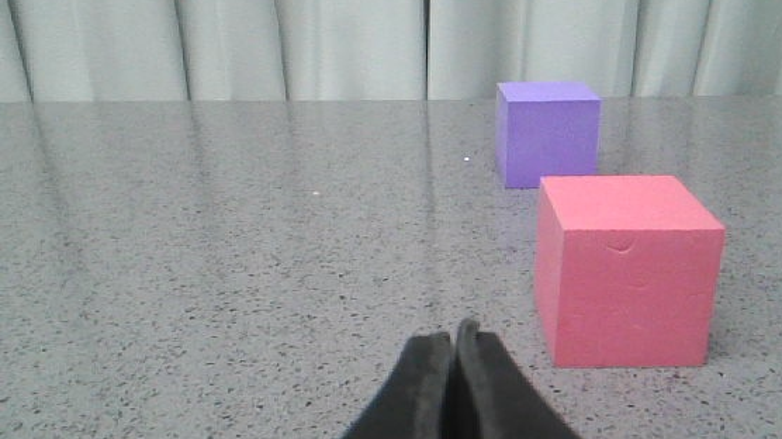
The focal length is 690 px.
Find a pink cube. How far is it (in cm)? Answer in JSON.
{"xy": [629, 246], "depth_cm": 25.1}
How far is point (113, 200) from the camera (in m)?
0.445
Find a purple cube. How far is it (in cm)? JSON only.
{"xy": [549, 120], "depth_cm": 44.5}
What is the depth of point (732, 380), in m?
0.264
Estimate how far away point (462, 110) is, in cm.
67.0
